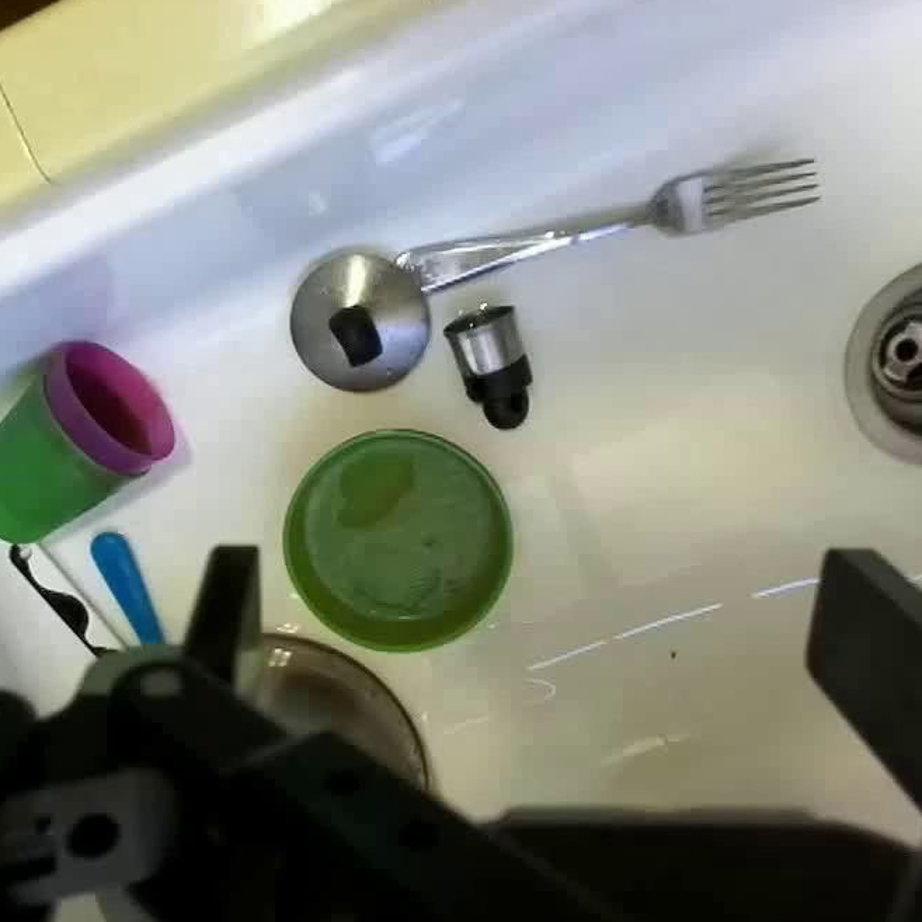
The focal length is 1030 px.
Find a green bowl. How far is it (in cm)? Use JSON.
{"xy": [399, 539], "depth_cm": 55.5}
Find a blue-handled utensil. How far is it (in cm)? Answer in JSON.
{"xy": [125, 585], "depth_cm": 60.3}
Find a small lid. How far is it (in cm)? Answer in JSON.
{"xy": [359, 323], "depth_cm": 54.0}
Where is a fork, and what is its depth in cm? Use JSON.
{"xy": [626, 222], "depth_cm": 52.5}
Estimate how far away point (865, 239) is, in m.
0.520
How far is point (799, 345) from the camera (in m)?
0.537
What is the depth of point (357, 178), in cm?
50.1
